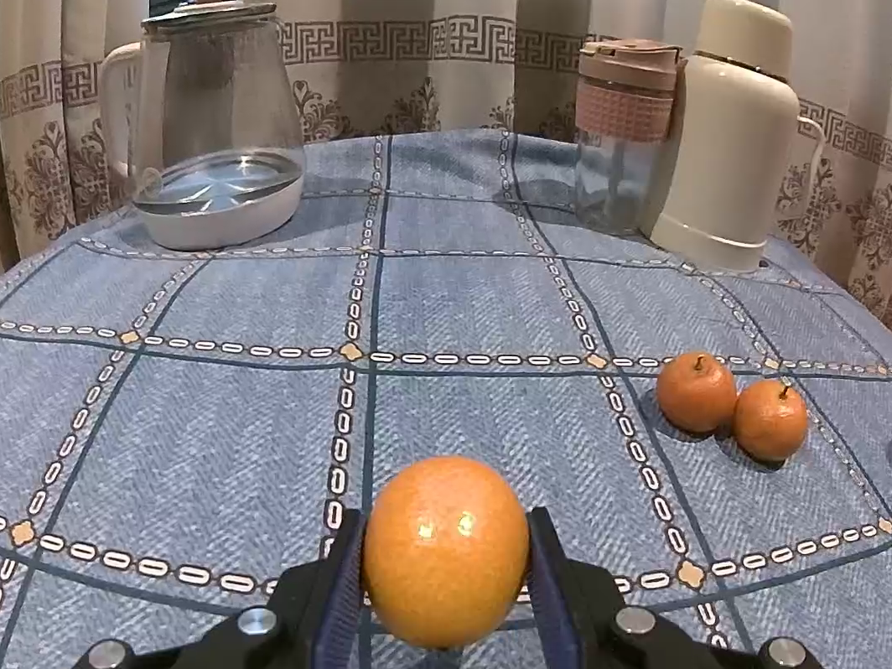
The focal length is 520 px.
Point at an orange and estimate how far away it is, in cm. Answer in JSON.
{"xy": [445, 551], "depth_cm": 9.7}
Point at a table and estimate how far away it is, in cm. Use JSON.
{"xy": [200, 442], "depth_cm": 19.9}
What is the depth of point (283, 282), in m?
0.306
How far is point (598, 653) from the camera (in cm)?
7.2
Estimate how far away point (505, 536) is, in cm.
10.3
